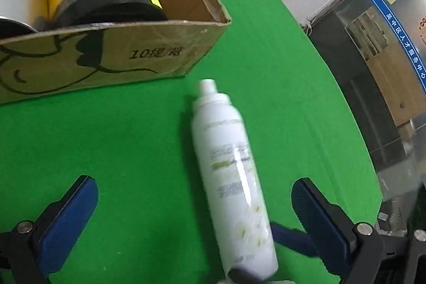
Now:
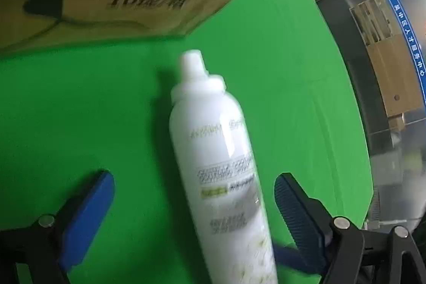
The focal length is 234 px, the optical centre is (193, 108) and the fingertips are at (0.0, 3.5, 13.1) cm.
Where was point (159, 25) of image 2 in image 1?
[164, 69]
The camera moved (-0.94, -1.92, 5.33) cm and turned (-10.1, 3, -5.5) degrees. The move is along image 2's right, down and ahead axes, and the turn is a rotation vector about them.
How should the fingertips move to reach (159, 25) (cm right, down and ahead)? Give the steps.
Match in image 1: (164, 69)
Lens distortion: small
With the camera's turn undone = (164, 69) rotated by (10.1, -3, 5.5) degrees = (156, 21)
Shift in y = 21 - 25 = -4 px, too small to triangulate
Estimated depth ≈ 14.4 cm
Right of the camera ≈ -2.2 cm
Down from the camera ≈ -5.4 cm
Offset = (right, down, depth) - fingertips = (-2.2, -5.4, 14.4) - (0.0, 3.5, 13.1) = (-2.2, -8.9, 1.3) cm
Between the fingers? no
